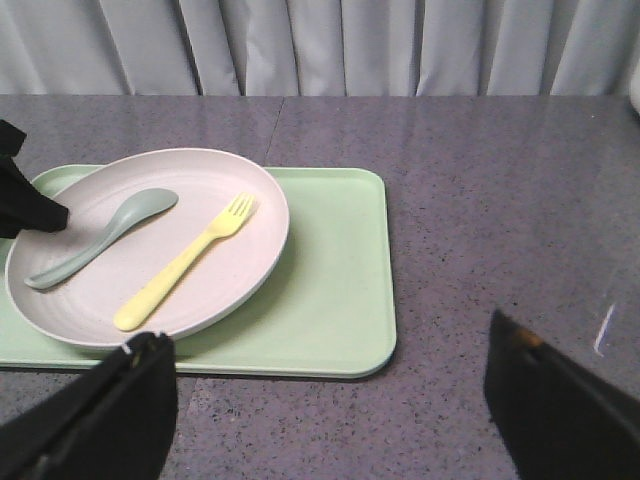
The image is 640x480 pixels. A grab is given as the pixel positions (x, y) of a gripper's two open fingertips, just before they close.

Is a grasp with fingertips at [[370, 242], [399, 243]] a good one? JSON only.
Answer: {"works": true}

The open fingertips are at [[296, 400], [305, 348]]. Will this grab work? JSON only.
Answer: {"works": true}

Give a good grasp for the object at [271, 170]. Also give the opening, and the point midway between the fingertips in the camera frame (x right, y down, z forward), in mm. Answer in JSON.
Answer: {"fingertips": [[370, 256], [401, 258]], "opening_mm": 27, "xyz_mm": [61, 26, 435]}

